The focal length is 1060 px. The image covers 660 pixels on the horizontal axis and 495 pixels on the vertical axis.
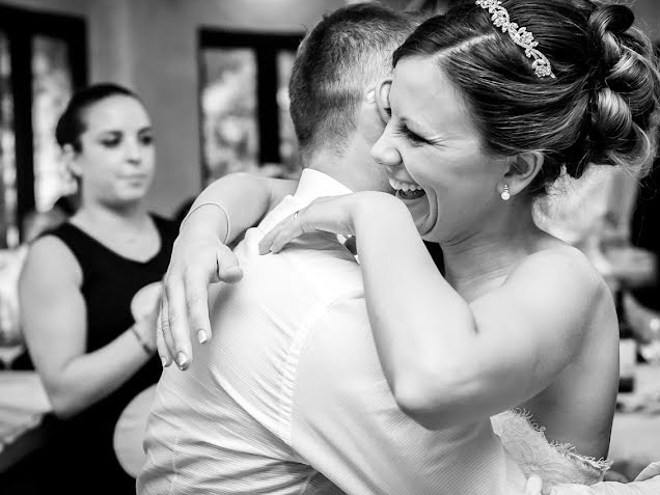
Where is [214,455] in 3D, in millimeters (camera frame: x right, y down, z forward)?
(-146, 263, 1346)

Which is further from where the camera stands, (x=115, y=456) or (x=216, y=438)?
(x=115, y=456)

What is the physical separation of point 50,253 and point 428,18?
4.67 ft

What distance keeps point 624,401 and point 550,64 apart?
1.66 meters

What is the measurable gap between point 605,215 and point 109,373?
424cm

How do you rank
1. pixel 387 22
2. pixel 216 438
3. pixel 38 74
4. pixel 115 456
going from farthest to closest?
pixel 38 74, pixel 115 456, pixel 387 22, pixel 216 438

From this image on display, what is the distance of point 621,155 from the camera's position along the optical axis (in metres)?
1.49

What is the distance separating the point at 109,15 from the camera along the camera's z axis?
29.4 ft

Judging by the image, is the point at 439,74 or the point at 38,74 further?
the point at 38,74

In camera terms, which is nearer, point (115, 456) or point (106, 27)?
point (115, 456)

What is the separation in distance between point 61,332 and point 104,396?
0.19 metres

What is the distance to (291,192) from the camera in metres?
1.90

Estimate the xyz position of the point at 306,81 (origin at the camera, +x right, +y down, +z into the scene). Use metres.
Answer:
(-0.03, -0.25, 1.57)

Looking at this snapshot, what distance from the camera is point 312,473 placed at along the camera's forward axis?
4.32 feet

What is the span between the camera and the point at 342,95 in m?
1.53

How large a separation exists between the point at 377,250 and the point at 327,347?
13 centimetres

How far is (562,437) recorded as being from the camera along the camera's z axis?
1.47 metres

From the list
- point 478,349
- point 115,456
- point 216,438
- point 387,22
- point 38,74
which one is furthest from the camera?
point 38,74

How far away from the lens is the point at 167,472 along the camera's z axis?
144 centimetres

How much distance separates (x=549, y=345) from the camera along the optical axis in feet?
3.97

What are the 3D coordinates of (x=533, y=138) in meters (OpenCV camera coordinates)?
(0.27, -0.14, 1.37)

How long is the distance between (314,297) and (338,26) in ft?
1.64

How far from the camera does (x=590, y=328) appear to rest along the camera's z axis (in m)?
1.45
